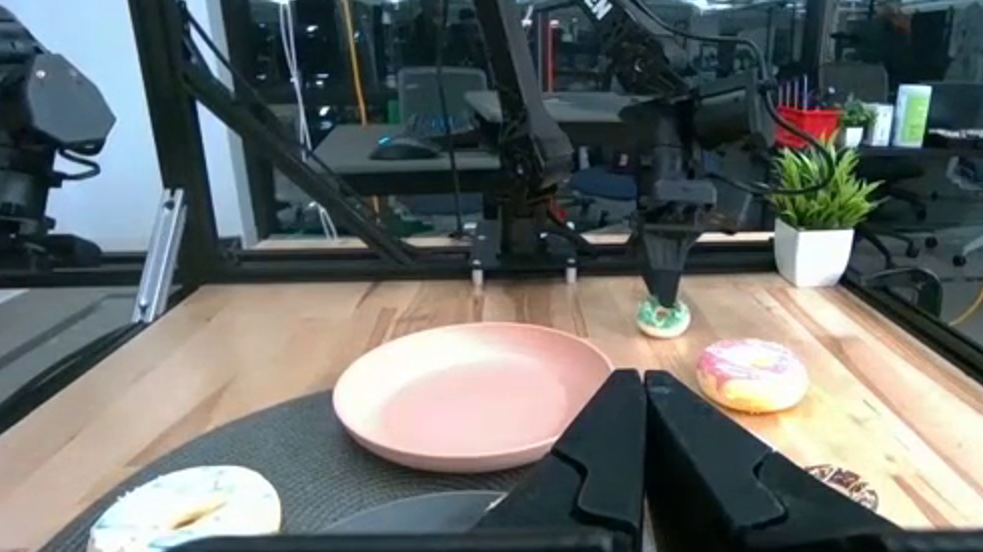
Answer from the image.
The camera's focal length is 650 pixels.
vertical error from the gripper's centerline to the donut at (199,503), wrist view:
Down by 6.6 inches
the donut at (199,503) L/R of the gripper:
Left
gripper advance to level with the donut at (199,503):
6.9 inches
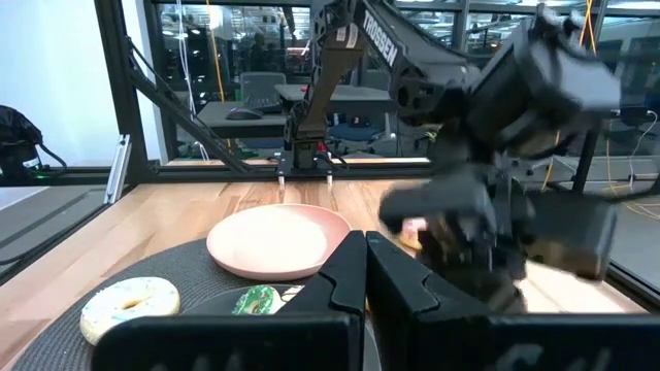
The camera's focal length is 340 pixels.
vertical error from the gripper's centerline to the white-iced donut at (142,297), wrist view:
Down by 6.4 inches
the white-iced donut at (142,297) L/R of the gripper:
Left
gripper advance to level with the white-iced donut at (142,297):
6.9 inches
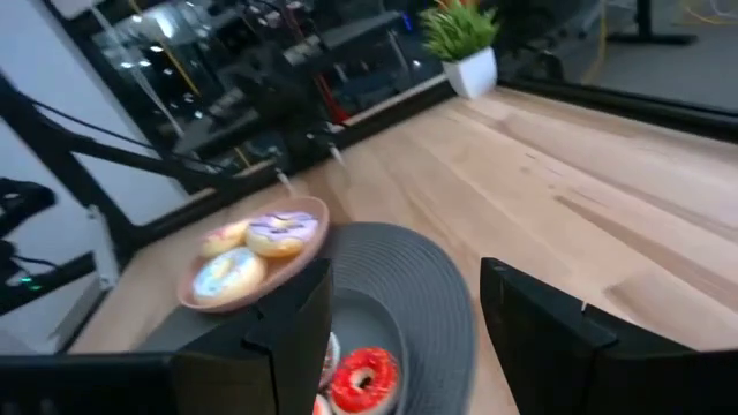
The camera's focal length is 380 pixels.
vertical error from the gripper's centerline to the donut at (364,384), wrist view:
Down by 5.3 inches
the donut at (364,384) L/R of the gripper:
Left
gripper advance to level with the donut at (364,384):
3.5 inches
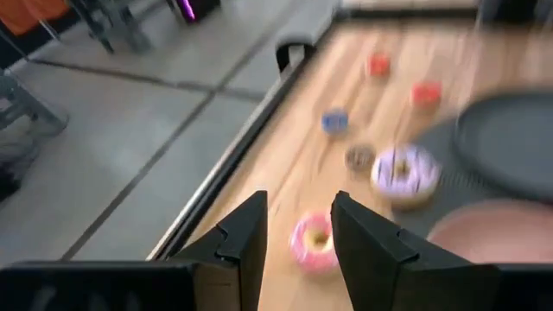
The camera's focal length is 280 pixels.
vertical error from the gripper's centerline to the sprinkled donut at (312,243), wrist view:
Down by 6.5 inches
the sprinkled donut at (312,243) L/R of the gripper:
Right
gripper advance to level with the lilac-iced donut at (406,168):
10.1 inches
